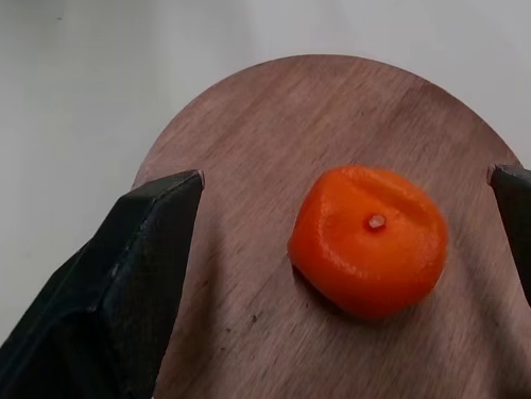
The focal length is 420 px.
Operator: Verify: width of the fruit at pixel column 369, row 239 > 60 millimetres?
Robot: no
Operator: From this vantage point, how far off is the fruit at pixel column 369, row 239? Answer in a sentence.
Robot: The fruit at pixel column 369, row 239 lies at roughly 10 centimetres from the camera.
